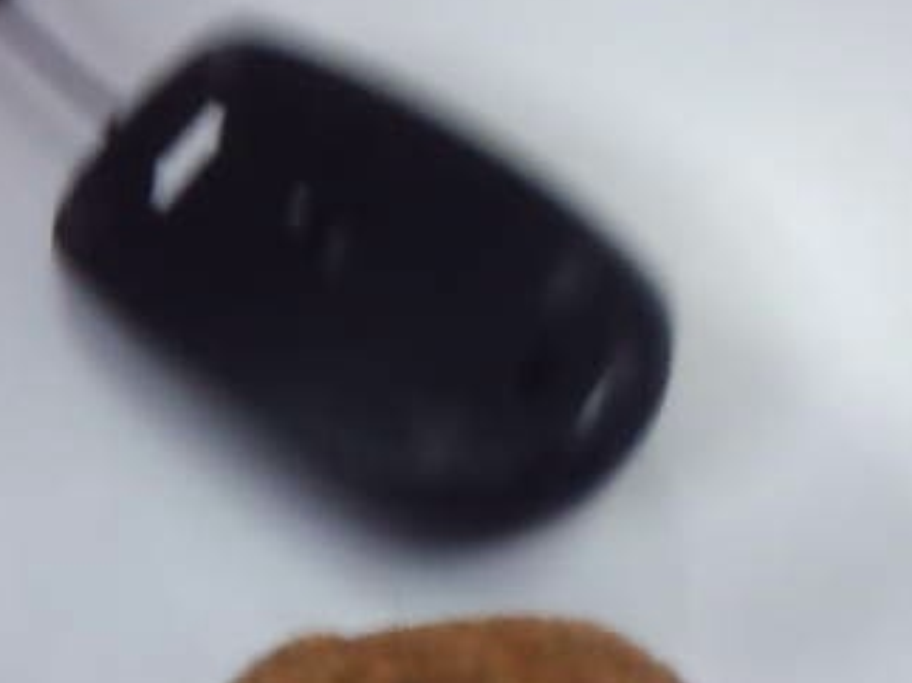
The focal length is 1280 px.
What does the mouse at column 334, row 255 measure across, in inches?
2.0 in
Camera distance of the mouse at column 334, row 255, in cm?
17.8 cm
